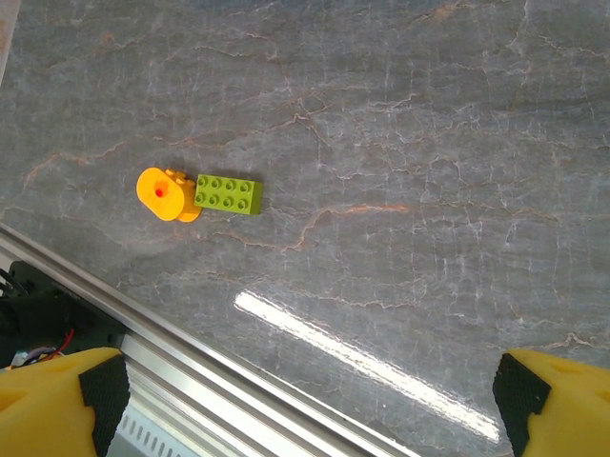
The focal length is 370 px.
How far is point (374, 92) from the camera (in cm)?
32.8
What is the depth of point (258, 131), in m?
0.367
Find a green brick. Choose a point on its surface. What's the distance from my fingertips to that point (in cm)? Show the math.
Where the fingertips would meet: pixel (310, 365), depth ≈ 9.3 cm
Green brick: pixel (227, 194), depth ≈ 35.6 cm
Forward = object depth - fingertip depth = 35.6 - 9.3 = 26.3 cm
Right of the fingertips ≈ -7.8 cm
Down from the fingertips ≈ -6.5 cm
Distance = √(forward² + right² + down²) = √(26.3² + (-7.8)² + (-6.5)²) = 28.2 cm
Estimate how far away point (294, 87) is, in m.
0.355
